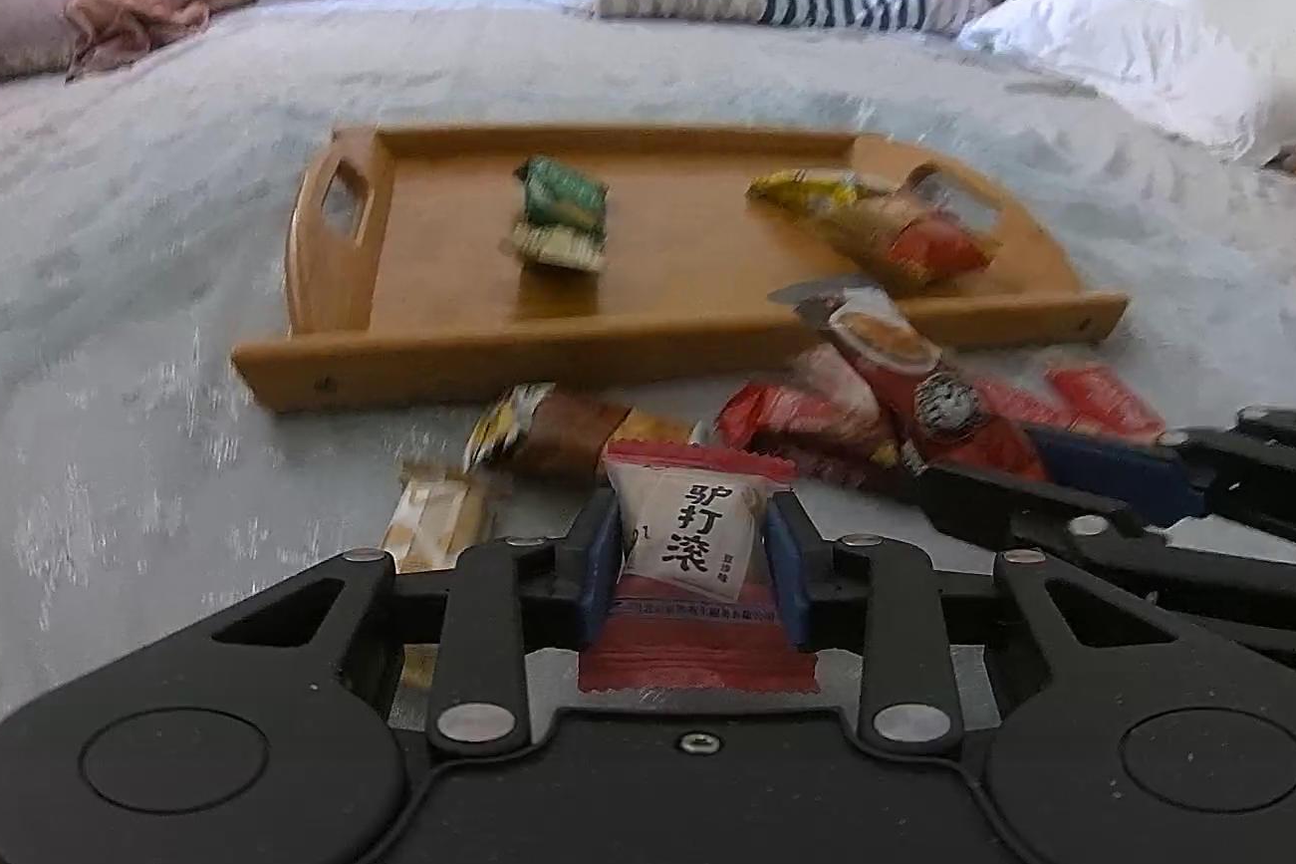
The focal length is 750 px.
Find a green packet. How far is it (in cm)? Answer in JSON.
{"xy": [562, 195], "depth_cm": 33.6}
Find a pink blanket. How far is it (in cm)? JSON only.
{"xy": [141, 2], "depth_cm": 85.8}
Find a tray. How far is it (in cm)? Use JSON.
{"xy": [406, 295], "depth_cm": 28.4}
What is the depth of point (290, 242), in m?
0.251
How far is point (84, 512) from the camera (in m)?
0.160
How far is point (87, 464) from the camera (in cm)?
17.7
